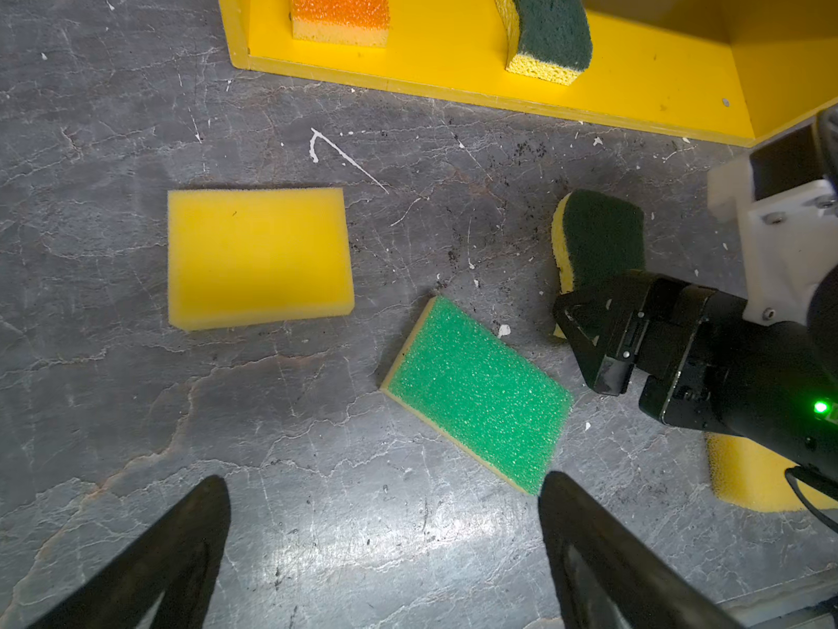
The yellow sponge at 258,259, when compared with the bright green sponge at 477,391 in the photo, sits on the left.
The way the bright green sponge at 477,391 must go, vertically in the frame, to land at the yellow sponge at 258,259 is up.
